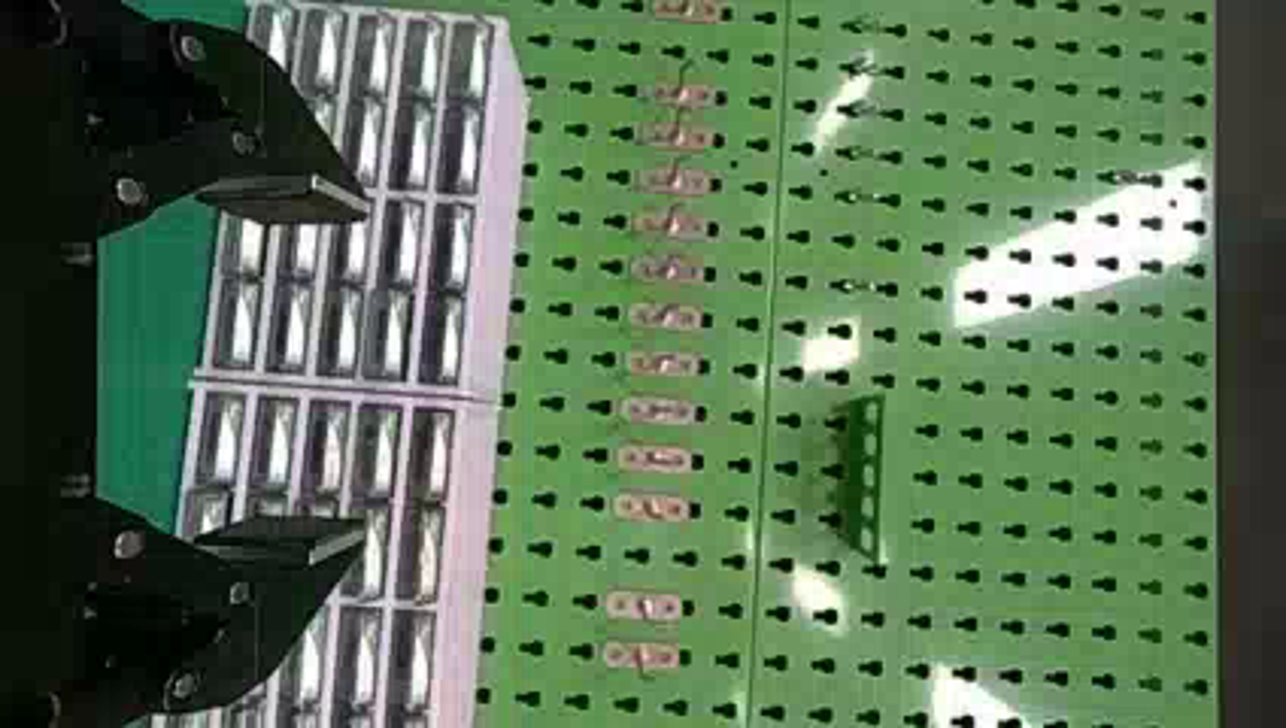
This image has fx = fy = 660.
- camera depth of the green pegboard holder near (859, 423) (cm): 67.1
